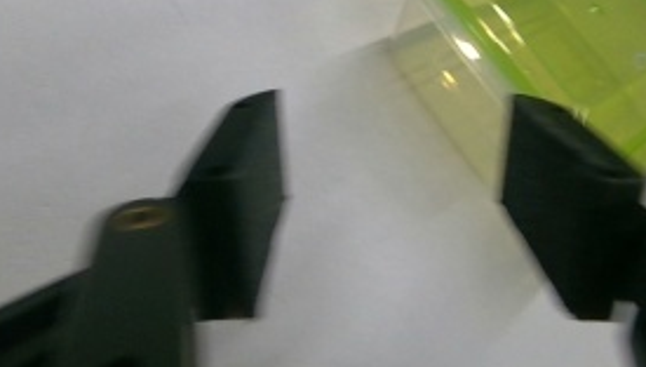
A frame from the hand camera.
Query: What distance is the surface at x=111, y=295 from the camera at in millimetres? Roughly is fine.
Result: 62
Query: What's the length of the vector from the surface at x=160, y=170 to the surface at x=435, y=281 in millimetres? Roughly is fine.
Result: 93
Query: Report the depth value at the surface at x=365, y=297. I need it in millimetres. Roughly is fine.
Result: 157
